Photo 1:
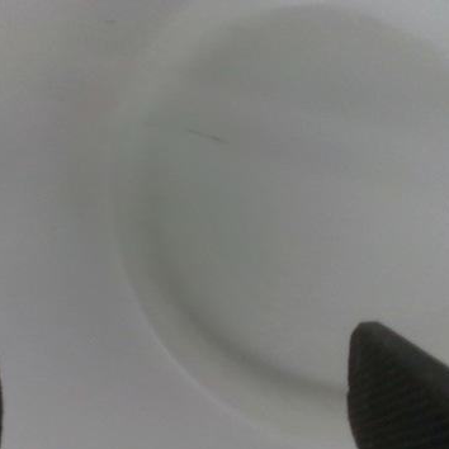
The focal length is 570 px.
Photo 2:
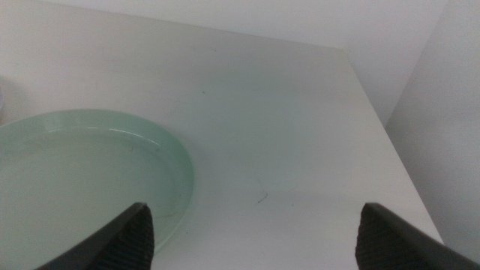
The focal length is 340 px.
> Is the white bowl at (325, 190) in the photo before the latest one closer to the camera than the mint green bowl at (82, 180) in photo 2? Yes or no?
yes
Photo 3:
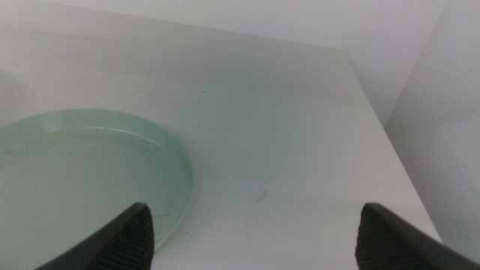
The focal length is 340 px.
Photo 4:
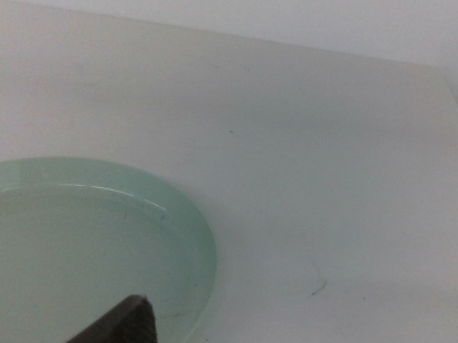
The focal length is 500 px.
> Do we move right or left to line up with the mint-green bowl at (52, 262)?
left
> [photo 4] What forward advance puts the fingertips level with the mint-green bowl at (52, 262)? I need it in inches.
about 6.1 inches
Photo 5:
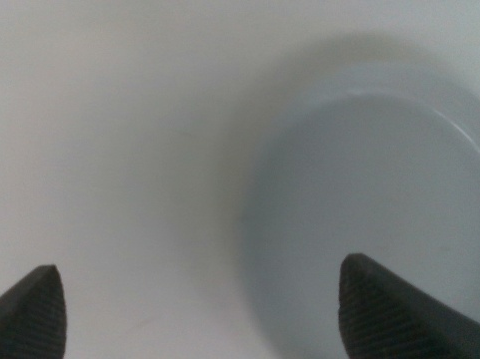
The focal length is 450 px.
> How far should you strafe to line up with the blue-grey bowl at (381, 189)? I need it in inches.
3.7 inches right
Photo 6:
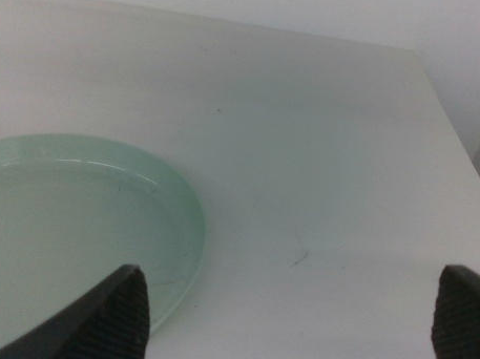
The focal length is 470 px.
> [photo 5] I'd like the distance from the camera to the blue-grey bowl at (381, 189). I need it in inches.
about 9.3 inches
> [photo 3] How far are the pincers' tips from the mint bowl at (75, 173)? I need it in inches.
about 8.9 inches
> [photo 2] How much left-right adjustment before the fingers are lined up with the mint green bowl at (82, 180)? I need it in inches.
5.4 inches left
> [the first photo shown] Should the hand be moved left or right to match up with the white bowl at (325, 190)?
right
